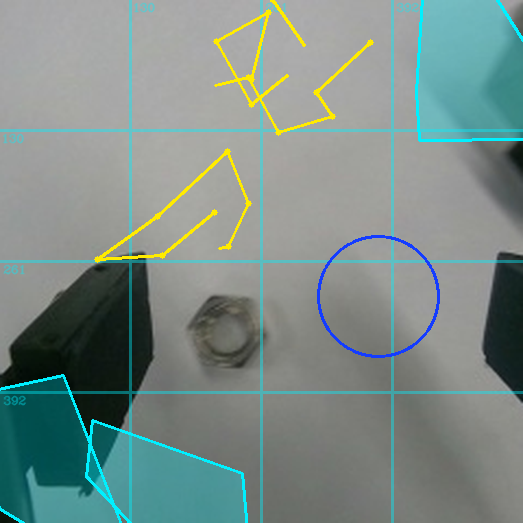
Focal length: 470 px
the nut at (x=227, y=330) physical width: 2.3 cm.
